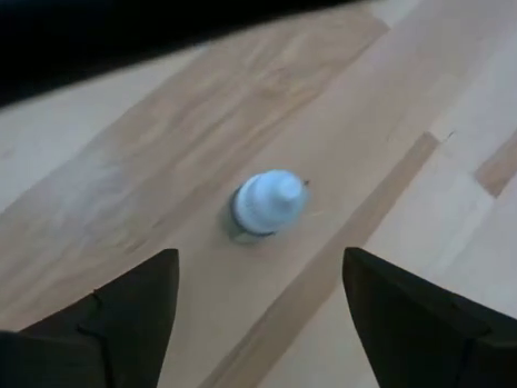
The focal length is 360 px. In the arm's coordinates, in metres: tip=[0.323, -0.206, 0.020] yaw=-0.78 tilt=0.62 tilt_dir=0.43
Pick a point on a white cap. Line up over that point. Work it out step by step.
White cap: pixel (271, 196)
Where the gripper would land: (242, 270)
Gap right in the picture ≈ -0.004 m
Gap up in the picture ≈ 0.017 m
Picture right, in the arm's axes = (cos(yaw), sin(yaw)) = (cos(-0.78), sin(-0.78)) = (0.711, -0.703)
Picture up, in the arm's axes = (-sin(yaw), cos(yaw)) = (0.703, 0.711)
Move = gap right · picture right + gap up · picture up = -0.004 · (0.711, -0.703) + 0.017 · (0.703, 0.711) = (0.009, 0.015) m
Goal = tip + move = (0.323, -0.206) + (0.009, 0.015) = (0.332, -0.191) m
Distance to move = √(0.009² + 0.015²) = 0.017 m
Lined up to begin with (within 0.02 m)? 0.017 < 0.02, so yes
